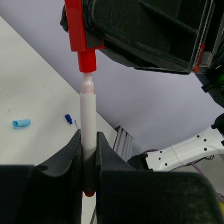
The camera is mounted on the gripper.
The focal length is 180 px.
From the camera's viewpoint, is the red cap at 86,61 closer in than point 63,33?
Yes.

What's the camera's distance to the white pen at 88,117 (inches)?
3.9 in.

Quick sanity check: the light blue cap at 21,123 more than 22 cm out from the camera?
Yes.

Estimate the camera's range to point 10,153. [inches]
15.5 in.

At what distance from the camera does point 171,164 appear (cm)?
48.5 cm.

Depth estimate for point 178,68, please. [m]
0.118 m.

